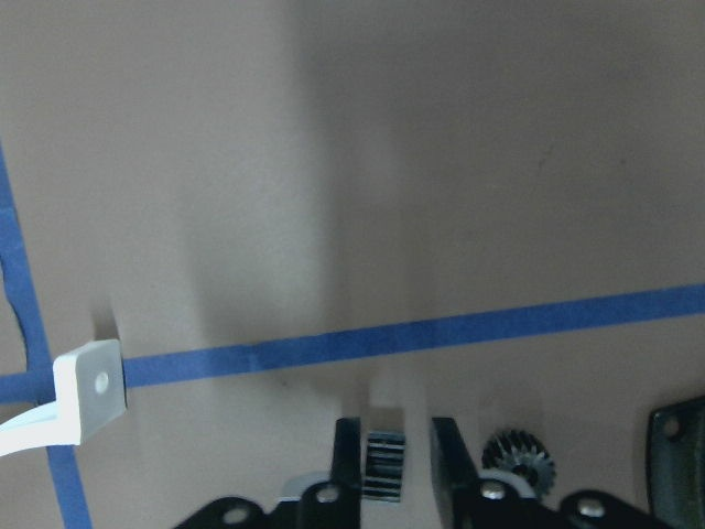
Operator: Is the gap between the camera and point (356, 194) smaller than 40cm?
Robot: yes
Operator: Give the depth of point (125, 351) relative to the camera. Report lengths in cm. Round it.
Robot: 17cm
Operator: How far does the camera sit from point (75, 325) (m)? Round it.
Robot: 0.17m
